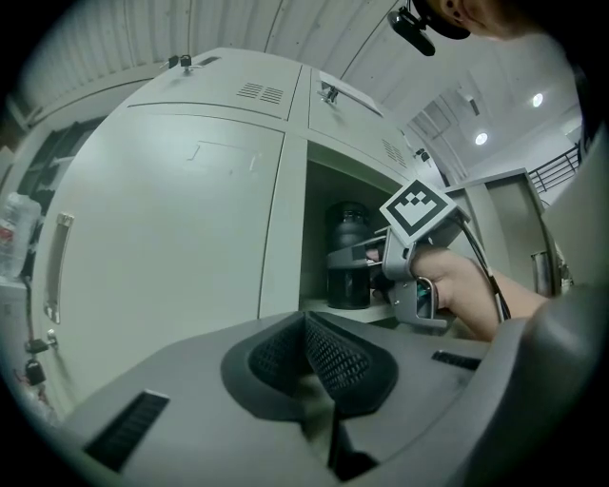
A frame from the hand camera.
What depth does the camera see the point at (326, 162) at? Report lengths in centimetres. Number only.
19.2
Compute the depth of the point at (189, 159) in camera coordinates. Report lengths in centimetres. Number only.
10.2
Please report the distance between the lens and the point at (274, 128). Report lengths in centimetres. Number only.
14.9
12cm — is the point at (365, 203) closer than that to the camera?
no
How far are the point at (326, 162) and the point at (365, 203) from each other? Report lengths in centimetres. Number only.
13.2
